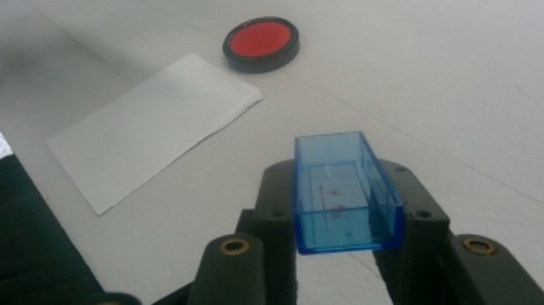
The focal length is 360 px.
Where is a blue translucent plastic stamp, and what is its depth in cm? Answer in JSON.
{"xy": [348, 207], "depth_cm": 8.3}
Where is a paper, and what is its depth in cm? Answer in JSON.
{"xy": [113, 150], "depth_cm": 27.2}
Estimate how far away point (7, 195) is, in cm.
28.0
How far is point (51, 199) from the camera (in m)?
0.251
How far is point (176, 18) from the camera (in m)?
0.386
